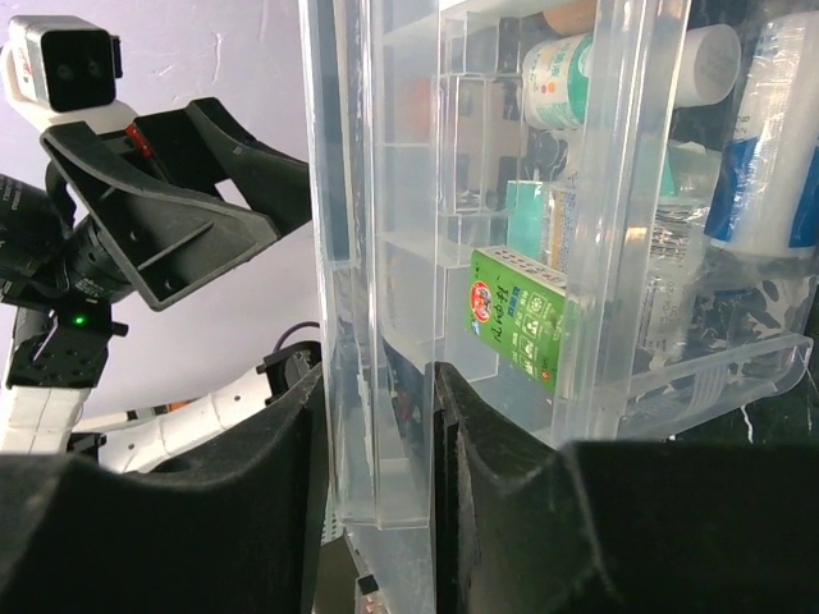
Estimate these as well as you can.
The green packet, left of the hand or right of it? Answer in JSON.
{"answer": "right"}
